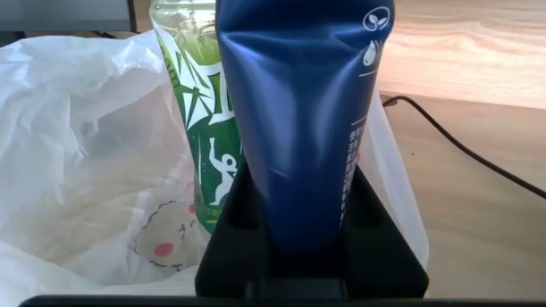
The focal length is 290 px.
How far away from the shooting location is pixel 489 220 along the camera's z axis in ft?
0.705

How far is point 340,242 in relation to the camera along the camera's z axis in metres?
0.079

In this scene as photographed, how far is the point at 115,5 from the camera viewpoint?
1.490ft

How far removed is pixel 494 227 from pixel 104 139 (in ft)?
0.928

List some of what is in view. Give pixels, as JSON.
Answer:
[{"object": "clear green-labelled plastic bottle", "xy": [196, 124]}]

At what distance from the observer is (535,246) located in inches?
7.68

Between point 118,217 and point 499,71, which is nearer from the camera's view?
point 118,217

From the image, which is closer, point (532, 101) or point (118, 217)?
point (118, 217)

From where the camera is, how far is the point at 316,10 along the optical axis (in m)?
0.048

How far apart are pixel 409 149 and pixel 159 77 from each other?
0.811 ft

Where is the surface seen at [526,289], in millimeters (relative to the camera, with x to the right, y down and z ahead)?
(149, 80, 172)

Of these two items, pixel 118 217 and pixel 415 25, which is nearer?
pixel 118 217

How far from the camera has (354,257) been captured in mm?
70

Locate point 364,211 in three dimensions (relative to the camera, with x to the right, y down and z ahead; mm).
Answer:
(27, 17, 85)

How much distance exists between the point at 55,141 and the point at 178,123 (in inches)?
4.39

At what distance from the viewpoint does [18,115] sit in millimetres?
144

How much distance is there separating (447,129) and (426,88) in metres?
0.135

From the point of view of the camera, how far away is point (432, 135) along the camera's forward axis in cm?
32.0
